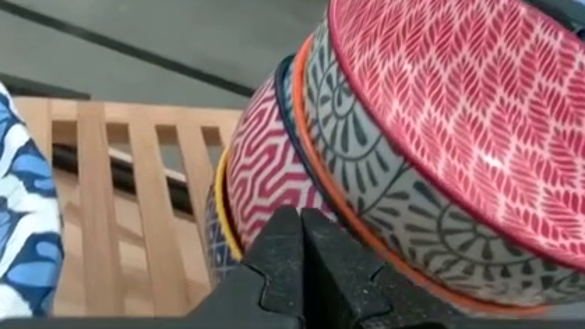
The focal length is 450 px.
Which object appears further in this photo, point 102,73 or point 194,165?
point 102,73

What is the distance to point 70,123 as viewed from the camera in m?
0.232

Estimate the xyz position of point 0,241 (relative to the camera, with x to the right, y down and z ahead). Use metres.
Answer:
(-0.086, 0.023, 0.127)

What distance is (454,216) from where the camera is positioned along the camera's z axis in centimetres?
10.0

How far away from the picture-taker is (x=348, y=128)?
0.110m

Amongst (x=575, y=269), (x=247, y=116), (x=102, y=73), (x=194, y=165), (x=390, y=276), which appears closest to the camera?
(x=390, y=276)

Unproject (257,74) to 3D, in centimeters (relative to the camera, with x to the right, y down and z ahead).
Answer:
(-17.9, -45.3, 227.1)

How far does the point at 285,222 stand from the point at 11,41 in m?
2.043

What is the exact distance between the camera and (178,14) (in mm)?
2350

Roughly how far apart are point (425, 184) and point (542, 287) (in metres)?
0.039

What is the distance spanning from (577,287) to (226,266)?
0.313 feet

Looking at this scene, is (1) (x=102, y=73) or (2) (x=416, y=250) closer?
(2) (x=416, y=250)

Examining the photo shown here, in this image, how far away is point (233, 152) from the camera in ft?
0.504

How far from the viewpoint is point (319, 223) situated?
95 mm

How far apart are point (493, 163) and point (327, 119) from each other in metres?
0.094

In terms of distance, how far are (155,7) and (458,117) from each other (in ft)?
7.902

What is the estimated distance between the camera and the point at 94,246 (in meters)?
0.193

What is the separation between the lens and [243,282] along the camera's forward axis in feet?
0.226

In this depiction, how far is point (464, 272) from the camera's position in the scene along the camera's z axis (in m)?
0.111

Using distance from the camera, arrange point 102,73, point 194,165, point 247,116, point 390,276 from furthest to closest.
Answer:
point 102,73
point 194,165
point 247,116
point 390,276

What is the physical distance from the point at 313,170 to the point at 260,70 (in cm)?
225.1

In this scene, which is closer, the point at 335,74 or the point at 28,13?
the point at 335,74

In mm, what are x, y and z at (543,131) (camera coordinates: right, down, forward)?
(94, -12, 177)
